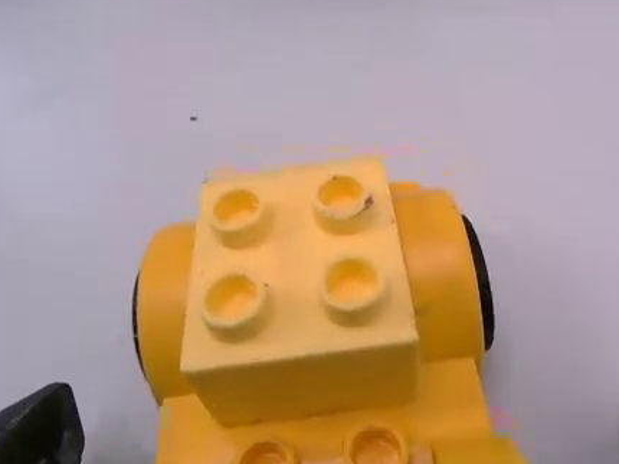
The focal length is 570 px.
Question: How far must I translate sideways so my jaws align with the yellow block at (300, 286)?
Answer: Left: 0.008 m.

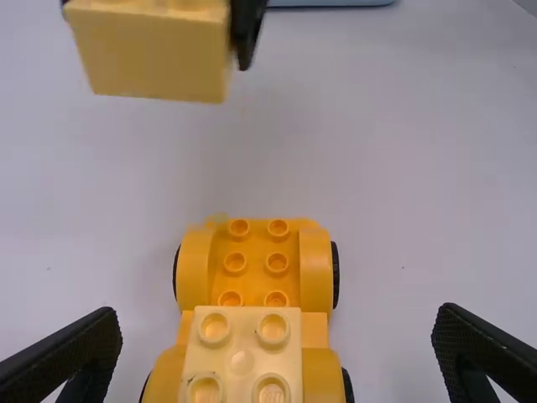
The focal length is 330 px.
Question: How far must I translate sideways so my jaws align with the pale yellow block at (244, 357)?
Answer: Left: 0.009 m.

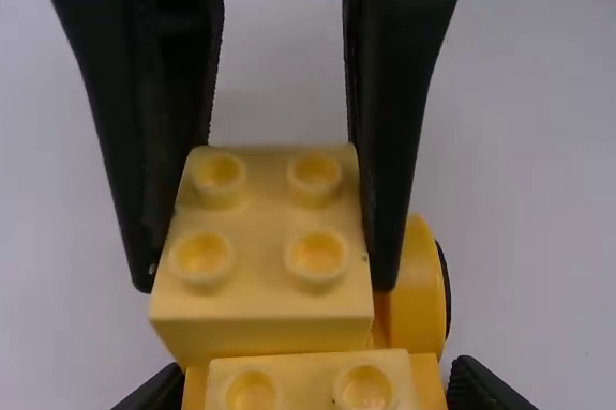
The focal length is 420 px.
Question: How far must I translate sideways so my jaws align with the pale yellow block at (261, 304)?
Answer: Left: 0.009 m.

